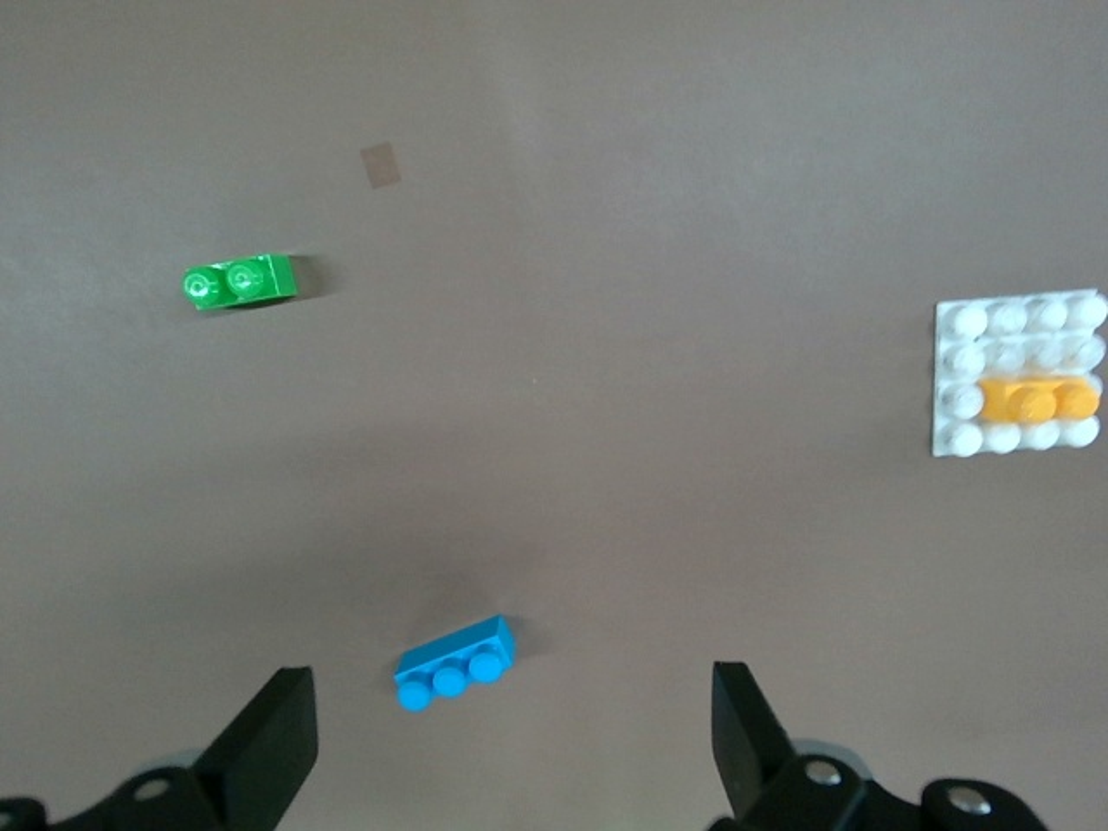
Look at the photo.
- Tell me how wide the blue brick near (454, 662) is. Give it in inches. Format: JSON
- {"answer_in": 2}
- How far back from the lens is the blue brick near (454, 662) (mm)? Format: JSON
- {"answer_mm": 549}
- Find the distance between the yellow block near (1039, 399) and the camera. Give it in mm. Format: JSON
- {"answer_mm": 494}
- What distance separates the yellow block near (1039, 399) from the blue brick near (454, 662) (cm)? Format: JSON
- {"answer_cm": 49}
